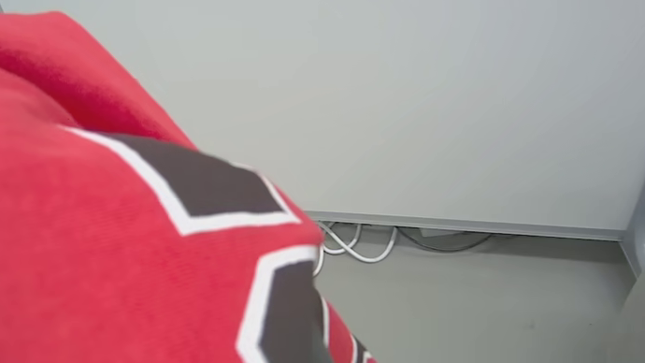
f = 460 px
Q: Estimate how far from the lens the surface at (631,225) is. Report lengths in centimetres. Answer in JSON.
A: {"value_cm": 69.4}
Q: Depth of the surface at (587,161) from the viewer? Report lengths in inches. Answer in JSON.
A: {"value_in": 25.8}
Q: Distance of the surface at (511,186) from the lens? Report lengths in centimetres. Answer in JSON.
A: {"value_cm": 69.8}
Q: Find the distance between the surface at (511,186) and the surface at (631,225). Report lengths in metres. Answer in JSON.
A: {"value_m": 0.174}
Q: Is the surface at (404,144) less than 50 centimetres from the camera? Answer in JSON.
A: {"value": false}
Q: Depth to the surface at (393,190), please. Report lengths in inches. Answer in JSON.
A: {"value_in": 29.1}
